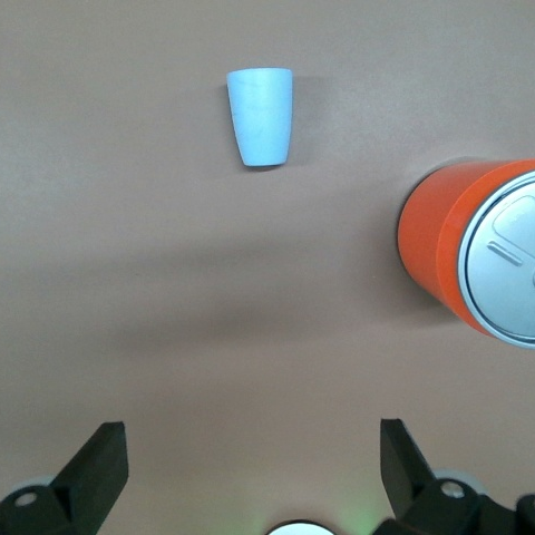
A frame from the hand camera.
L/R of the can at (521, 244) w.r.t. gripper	Right
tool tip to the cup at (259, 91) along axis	340 mm
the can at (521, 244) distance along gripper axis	217 mm
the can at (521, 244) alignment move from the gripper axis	Right 222 mm; up 56 mm
